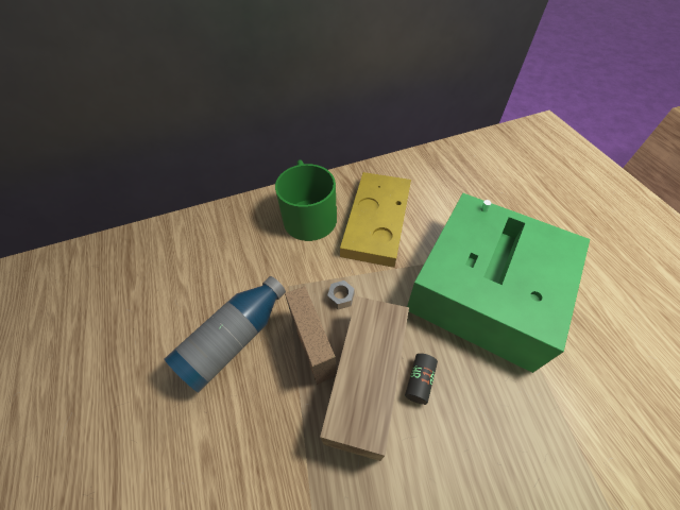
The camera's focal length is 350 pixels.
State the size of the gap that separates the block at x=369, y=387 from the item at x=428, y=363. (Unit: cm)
1.4 cm.
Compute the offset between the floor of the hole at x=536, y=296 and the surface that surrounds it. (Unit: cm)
0.7 cm.
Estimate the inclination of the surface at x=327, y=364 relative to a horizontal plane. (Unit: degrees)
89 degrees.
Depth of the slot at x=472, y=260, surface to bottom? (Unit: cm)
1.0 cm.
